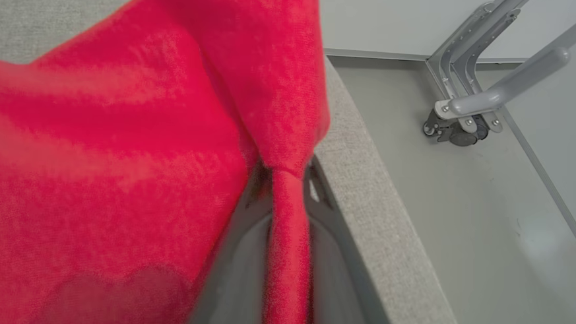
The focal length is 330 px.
- Of point <393, 70> and point <49, 37>, which one is farther from the camera?
- Point <393, 70>
- Depth to point <351, 74>, please. (Unit: millimetres)
- Around 624 mm
- Say which is more distant from the camera: point <384, 16> or point <41, 33>.
- Point <384, 16>
- Depth to point <61, 12>, please. (Unit: millimetres)
- Around 161 mm
- Say the depth of point <28, 14>. (Unit: millimetres)
- Around 154 mm
- Q: distance between point <393, 70> and point <49, 37> (millimetres)?
- Around 628 mm
- How far is it from point <384, 16> over to point <28, 14> (millimetres)?
- Around 550 mm
